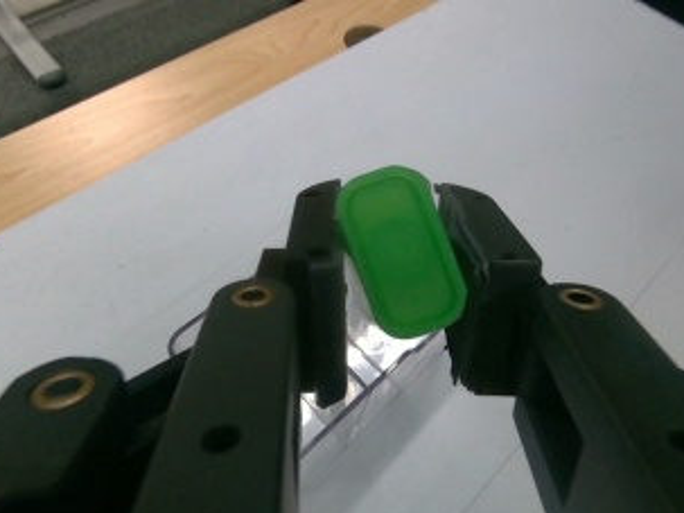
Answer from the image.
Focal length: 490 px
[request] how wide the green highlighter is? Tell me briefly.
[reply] Probably around 0.7 in.
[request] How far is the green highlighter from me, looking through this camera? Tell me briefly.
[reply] Roughly 3.6 in from the viewpoint.
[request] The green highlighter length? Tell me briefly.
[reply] Probably 1.2 in.
